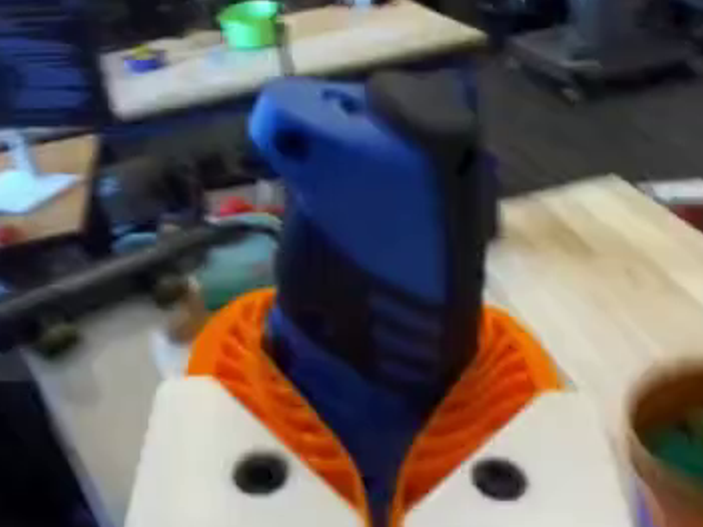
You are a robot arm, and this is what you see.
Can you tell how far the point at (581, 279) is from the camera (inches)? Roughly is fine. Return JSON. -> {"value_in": 33}
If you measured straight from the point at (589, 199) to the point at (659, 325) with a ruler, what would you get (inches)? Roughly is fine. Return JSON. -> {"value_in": 12}
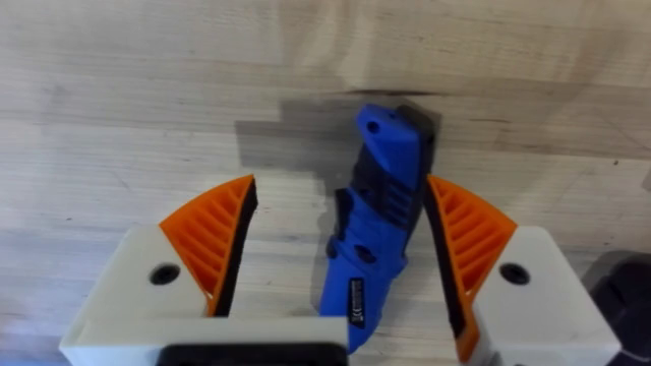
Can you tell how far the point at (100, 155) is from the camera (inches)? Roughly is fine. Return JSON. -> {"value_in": 10}
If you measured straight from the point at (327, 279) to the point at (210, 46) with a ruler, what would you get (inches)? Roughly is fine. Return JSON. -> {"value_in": 7}
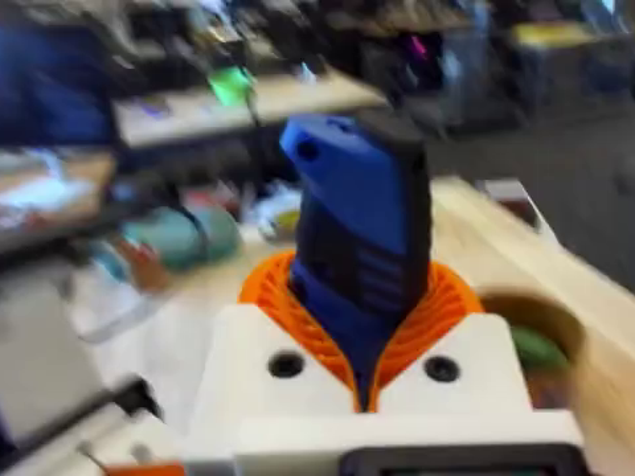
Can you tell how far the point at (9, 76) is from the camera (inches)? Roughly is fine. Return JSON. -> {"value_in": 46}
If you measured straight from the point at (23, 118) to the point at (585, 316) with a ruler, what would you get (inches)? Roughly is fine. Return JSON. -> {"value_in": 50}
